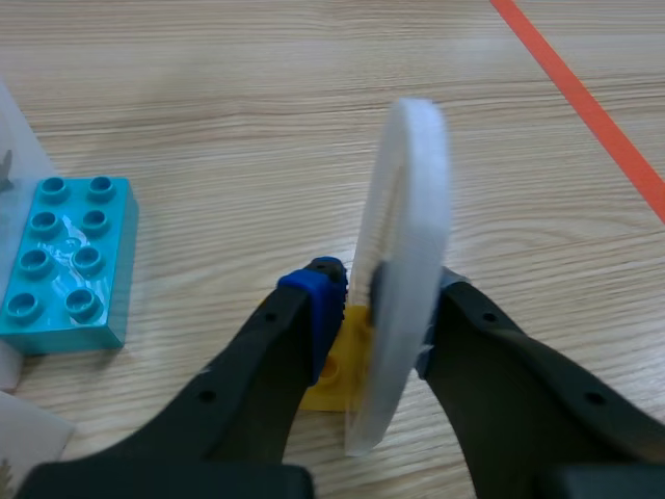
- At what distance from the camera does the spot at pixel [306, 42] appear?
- I'd say 10.0 inches.
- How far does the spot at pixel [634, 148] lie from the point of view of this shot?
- That's 9.2 inches.
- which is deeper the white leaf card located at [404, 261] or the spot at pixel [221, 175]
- The farther one is the spot at pixel [221, 175].
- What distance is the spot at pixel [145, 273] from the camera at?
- Depth: 6.3 inches.
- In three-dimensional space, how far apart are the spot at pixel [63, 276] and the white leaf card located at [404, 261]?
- The distance is about 4.6 inches.
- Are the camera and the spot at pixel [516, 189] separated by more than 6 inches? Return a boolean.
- true
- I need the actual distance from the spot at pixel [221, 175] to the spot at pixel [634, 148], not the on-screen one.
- It's about 9.1 inches.
